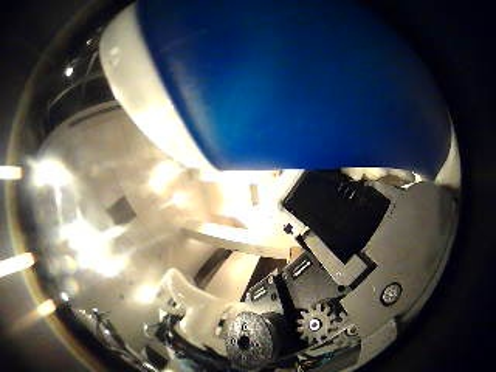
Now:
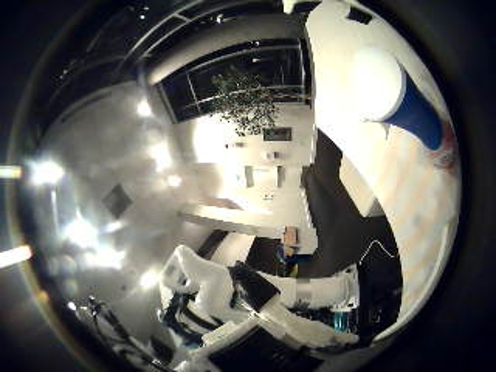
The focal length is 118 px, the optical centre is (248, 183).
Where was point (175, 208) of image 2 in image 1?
[178, 223]
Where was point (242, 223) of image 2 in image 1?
[246, 243]
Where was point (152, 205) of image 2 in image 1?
[156, 218]
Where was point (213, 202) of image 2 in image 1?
[216, 219]
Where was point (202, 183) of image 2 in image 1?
[207, 200]
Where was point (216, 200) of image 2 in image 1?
[220, 218]
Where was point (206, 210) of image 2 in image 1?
[209, 227]
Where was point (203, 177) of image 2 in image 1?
[209, 193]
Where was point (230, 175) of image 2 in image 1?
[235, 193]
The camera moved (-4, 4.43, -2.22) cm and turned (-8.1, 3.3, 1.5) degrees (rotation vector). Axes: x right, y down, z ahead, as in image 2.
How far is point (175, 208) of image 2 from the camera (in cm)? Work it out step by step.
In image 1: (178, 223)
Lens distortion: too large to triangulate
Estimated depth: about 275.7 cm
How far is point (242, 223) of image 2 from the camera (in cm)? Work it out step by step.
In image 1: (246, 243)
Lens distortion: small
With the camera's turn undone = (246, 243) rotated by (8.1, -3.3, -1.5) degrees = (241, 224)
Disparity in x = 241 - 242 = -1 px, too small to triangulate
Estimated depth: about 257.1 cm
